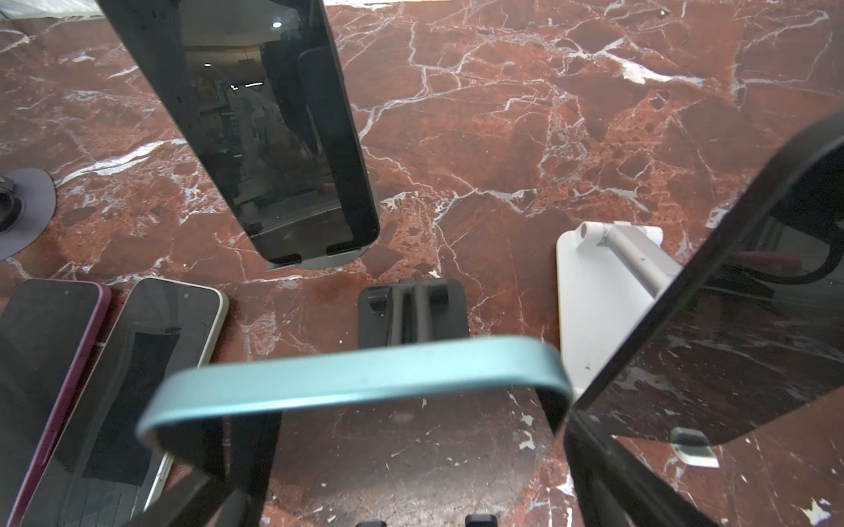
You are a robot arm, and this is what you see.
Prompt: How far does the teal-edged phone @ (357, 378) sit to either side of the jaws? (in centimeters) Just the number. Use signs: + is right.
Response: -0.9

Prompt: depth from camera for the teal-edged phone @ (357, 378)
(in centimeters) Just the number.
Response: 4.3

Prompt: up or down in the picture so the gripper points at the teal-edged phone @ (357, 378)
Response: up

